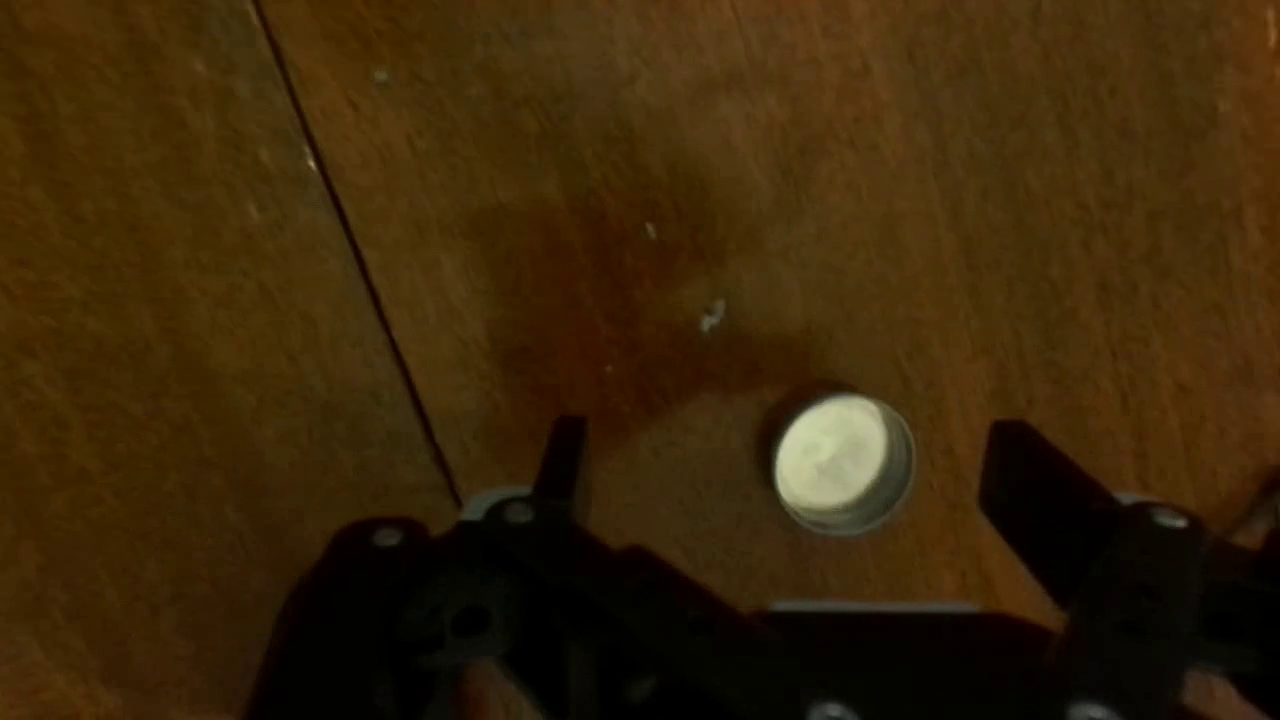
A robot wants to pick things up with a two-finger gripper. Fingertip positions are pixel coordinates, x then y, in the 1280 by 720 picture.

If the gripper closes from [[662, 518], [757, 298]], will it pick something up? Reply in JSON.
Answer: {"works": false, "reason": "misses"}

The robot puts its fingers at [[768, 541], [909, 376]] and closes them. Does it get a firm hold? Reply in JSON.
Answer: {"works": true}

